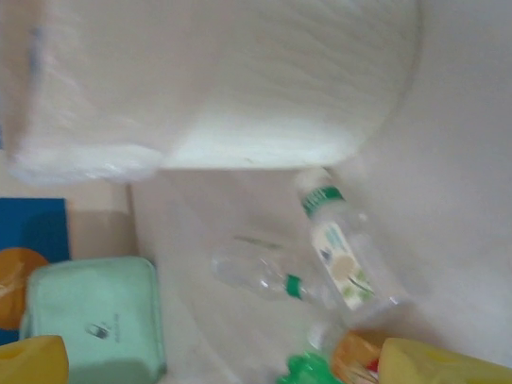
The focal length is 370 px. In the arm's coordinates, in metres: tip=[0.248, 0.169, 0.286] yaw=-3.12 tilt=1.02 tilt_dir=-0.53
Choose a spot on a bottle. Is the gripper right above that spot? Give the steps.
Bottle: pixel (357, 275)
Spot straight below the gripper: right of the picture
Gap right in the picture ≈ -0.107 m
Gap up in the picture ≈ -0.010 m
Picture right, in the arm's axes = (cos(yaw), sin(yaw)) = (cos(-3.12), sin(-3.12)) = (-1.000, -0.022)
Picture up, in the arm's axes = (-sin(yaw), cos(yaw)) = (0.022, -1.000)
Move = gap right × picture right + gap up × picture up = -0.107 × (-1.000, -0.022) + (-0.010) × (0.022, -1.000) = (0.107, 0.012) m
New position = tip + move = (0.248, 0.169) + (0.107, 0.012) = (0.355, 0.181) m
Length of the move = √(0.107² + 0.012²) = 0.108 m
Lined up (within 0.02 m)? 0.108 ≥ 0.02, so no
